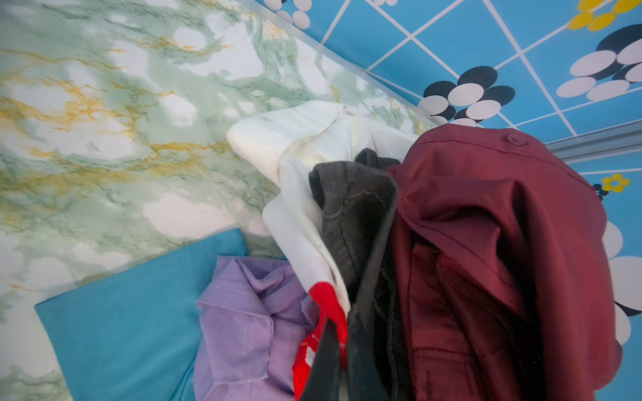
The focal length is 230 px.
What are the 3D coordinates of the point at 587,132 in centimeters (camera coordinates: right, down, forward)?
(46.6, -11.1, 41.7)

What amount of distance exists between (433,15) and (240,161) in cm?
29.1

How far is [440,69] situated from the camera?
1.160ft

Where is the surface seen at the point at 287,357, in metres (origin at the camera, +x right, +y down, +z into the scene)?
(-0.046, 0.139, 0.205)

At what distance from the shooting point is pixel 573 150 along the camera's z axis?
0.44 m

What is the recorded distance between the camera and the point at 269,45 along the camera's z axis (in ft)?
0.92

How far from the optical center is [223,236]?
0.23 meters

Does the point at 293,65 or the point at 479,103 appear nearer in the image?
the point at 293,65

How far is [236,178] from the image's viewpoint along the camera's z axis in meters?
0.25

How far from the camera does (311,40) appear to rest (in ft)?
1.07

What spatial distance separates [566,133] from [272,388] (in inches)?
24.25

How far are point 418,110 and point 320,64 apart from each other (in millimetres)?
206

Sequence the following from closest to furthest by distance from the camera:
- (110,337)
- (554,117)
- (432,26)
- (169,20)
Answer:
1. (110,337)
2. (169,20)
3. (432,26)
4. (554,117)

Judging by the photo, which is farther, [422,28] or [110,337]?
[422,28]

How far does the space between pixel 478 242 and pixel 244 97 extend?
10.44 inches

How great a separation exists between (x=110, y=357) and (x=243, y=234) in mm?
134

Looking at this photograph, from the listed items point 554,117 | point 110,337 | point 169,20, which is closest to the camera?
point 110,337

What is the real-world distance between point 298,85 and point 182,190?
0.599 ft

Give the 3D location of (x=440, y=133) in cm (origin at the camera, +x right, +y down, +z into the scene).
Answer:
(7.6, -4.3, 16.6)

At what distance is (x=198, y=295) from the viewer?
0.21 m

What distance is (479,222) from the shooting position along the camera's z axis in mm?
115

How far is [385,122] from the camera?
0.37 m
